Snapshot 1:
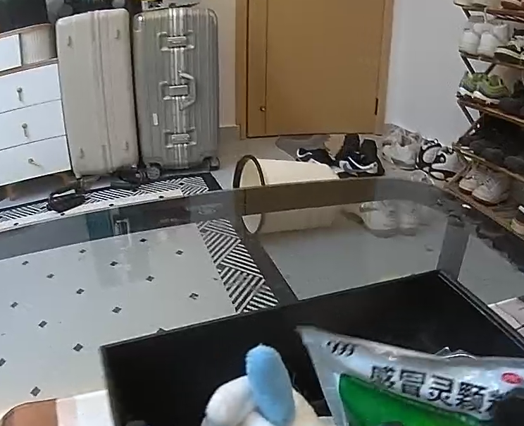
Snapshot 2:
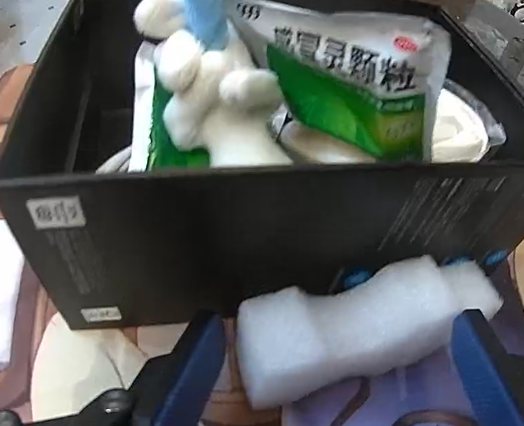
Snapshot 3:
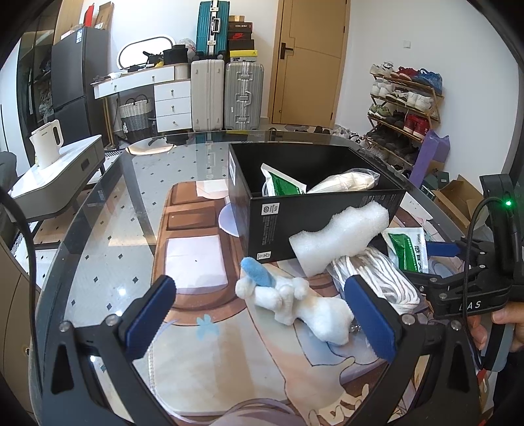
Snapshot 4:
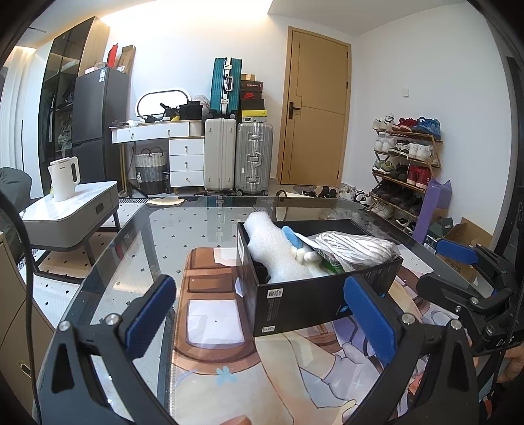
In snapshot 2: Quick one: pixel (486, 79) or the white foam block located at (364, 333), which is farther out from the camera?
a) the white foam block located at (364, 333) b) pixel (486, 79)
b) pixel (486, 79)
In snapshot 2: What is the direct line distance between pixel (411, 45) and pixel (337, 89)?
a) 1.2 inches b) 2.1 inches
a) 1.2 inches
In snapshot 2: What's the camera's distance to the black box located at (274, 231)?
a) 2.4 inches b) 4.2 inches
b) 4.2 inches
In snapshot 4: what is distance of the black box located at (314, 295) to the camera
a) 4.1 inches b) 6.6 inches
b) 6.6 inches
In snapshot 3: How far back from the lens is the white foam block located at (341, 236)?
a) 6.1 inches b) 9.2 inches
a) 6.1 inches
